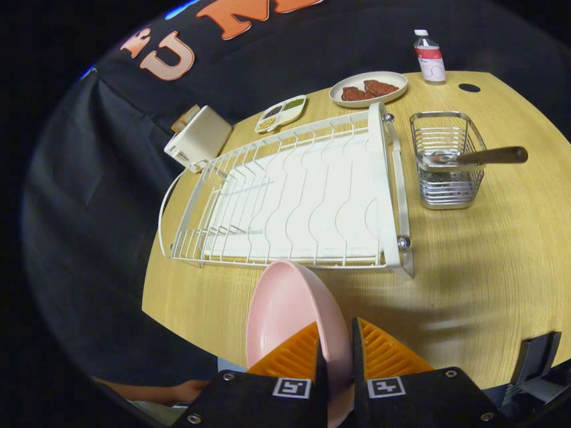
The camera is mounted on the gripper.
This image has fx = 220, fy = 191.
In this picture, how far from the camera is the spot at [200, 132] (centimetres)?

59.7 cm.

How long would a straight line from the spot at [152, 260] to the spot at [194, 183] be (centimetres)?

32.5 cm.

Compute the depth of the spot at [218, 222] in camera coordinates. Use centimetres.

45.1 cm.

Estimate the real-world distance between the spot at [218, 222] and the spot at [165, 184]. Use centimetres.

79.2 cm.

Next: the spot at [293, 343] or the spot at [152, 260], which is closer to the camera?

The spot at [293, 343].

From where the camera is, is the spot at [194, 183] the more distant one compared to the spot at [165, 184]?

No.

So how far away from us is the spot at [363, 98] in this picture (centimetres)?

40.8 cm.

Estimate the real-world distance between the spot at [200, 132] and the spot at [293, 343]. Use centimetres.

67.4 cm.

